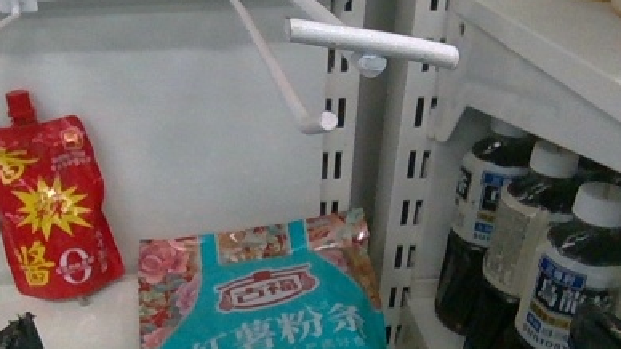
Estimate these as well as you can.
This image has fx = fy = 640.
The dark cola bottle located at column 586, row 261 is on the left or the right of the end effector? Right.
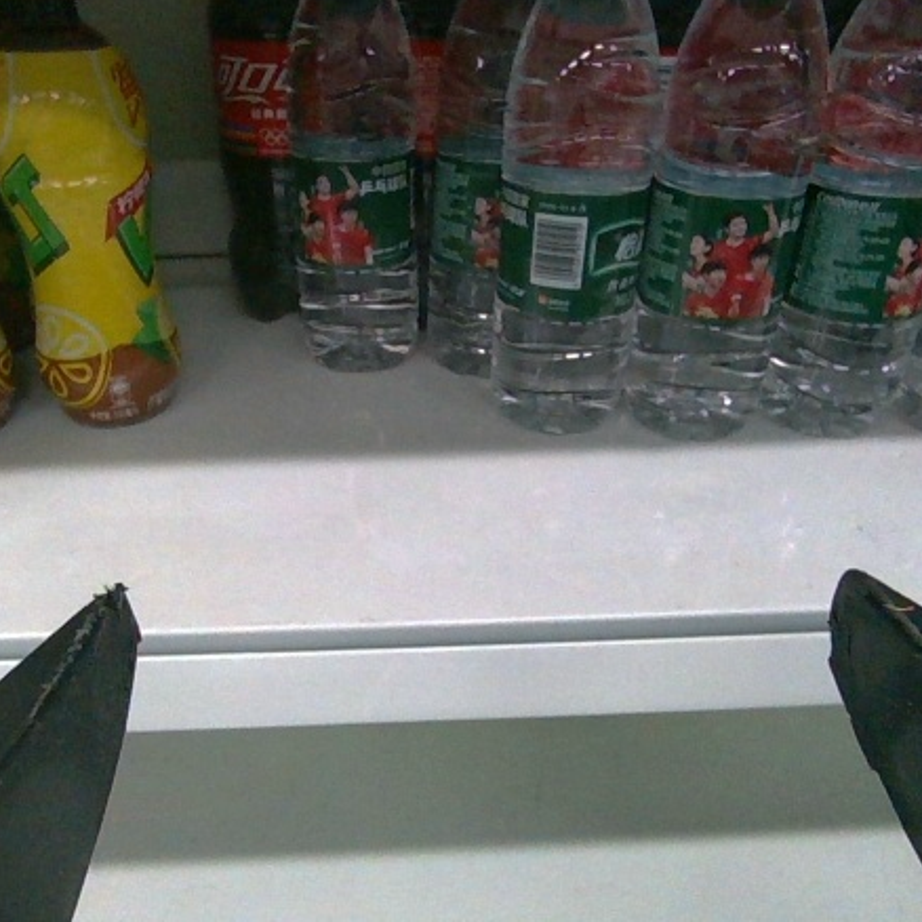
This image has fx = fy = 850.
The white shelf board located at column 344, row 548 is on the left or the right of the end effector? Left.
